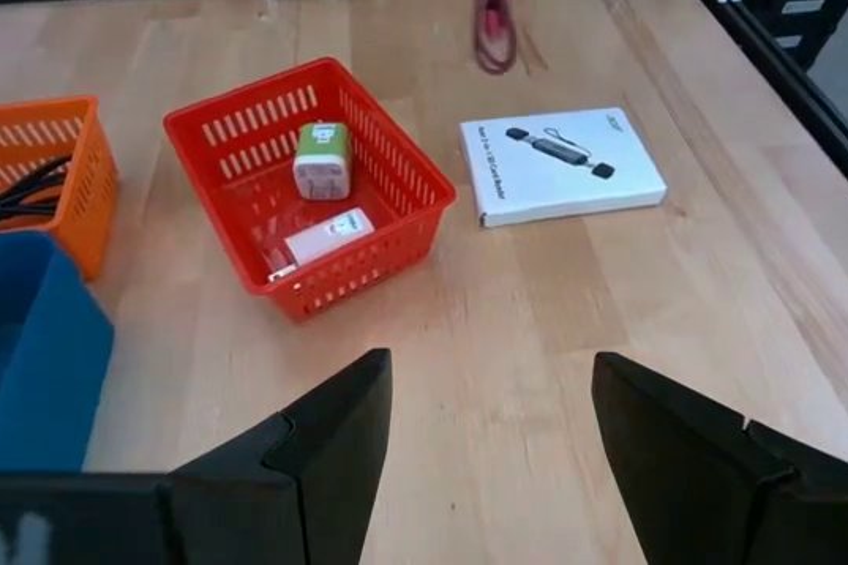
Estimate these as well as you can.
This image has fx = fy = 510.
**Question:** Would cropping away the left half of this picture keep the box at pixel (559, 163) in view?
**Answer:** Yes.

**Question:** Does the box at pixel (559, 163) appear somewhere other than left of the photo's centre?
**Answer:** Yes.

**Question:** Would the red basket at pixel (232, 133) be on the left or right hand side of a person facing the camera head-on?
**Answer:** Right.

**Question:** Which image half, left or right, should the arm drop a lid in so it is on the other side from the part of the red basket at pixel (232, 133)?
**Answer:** Right.

